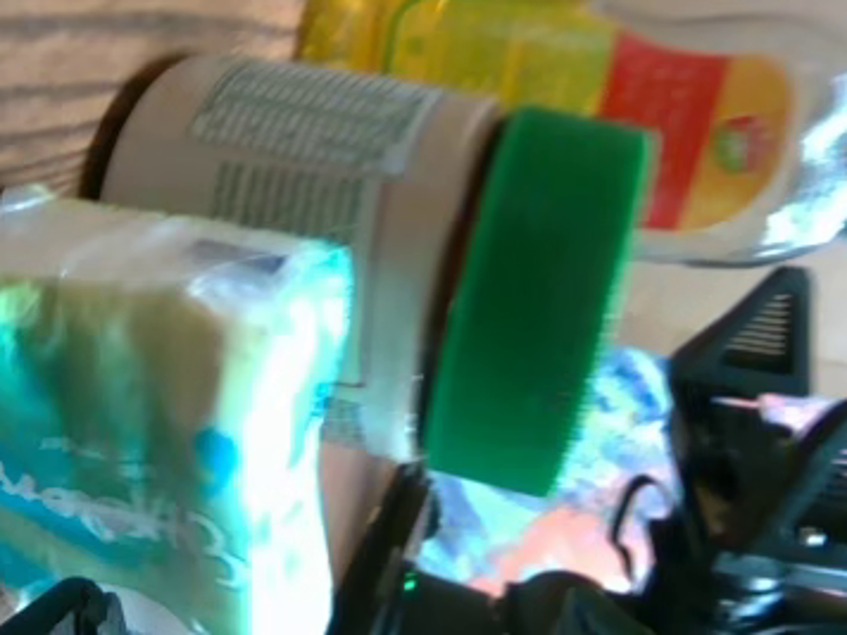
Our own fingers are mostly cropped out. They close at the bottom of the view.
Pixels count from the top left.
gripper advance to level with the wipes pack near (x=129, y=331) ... 0.9 centimetres.
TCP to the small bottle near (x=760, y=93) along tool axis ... 10.5 centimetres.
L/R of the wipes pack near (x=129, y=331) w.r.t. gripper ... Left.
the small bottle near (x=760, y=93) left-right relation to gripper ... Right.
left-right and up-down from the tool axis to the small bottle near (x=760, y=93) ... Right by 9.4 centimetres; up by 4.8 centimetres.
